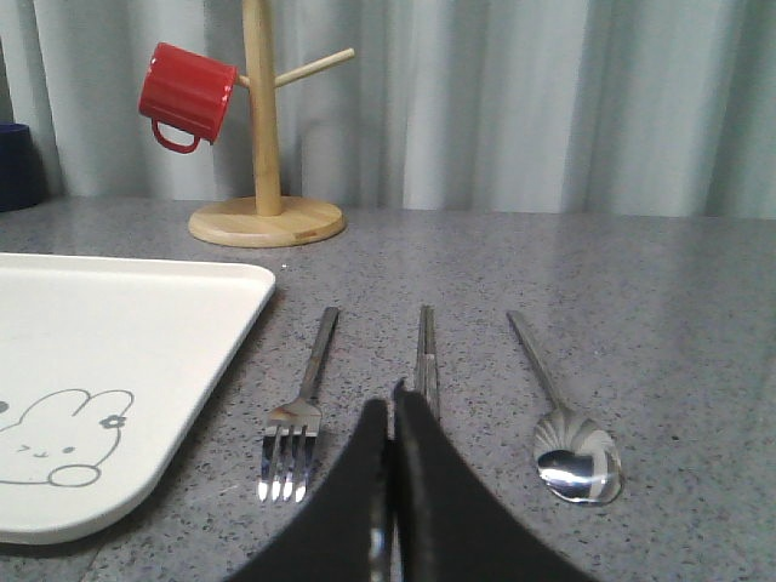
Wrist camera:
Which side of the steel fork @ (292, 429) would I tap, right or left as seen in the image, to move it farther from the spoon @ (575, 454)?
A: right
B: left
A

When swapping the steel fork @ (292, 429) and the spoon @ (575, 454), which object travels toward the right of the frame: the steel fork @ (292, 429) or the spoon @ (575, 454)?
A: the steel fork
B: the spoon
A

